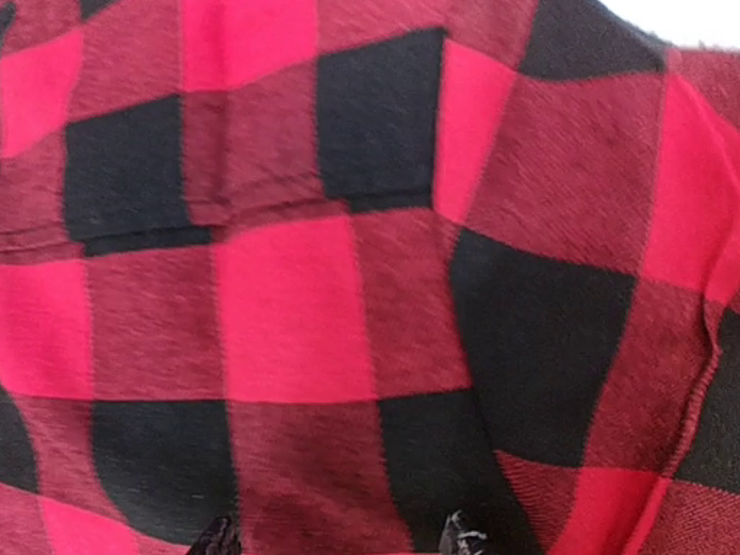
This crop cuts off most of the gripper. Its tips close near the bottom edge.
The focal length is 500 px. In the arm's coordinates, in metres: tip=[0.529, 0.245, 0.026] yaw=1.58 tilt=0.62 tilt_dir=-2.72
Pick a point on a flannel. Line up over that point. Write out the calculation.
Flannel: at (331, 249)
Going straight down, the gripper lands at: (353, 518)
Error right in the image ≈ -0.003 m
Error up in the image ≈ 0.062 m
Image right, in the arm's axes = (cos(yaw), sin(yaw)) = (cos(1.58), sin(1.58)) = (-0.009, 1.000)
Image up, in the arm's axes = (-sin(yaw), cos(yaw)) = (-1.000, -0.009)
Move = error right × image right + error up × image up = -0.003 × (-0.009, 1.000) + 0.062 × (-1.000, -0.009) = (-0.062, -0.004) m
Goal = tip + move = (0.529, 0.245) + (-0.062, -0.004) = (0.467, 0.241) m
Length of the move = √((-0.062)² + (-0.004)²) = 0.062 m
Already lined up (within 0.02 m)? 0.062 ≥ 0.02, so no
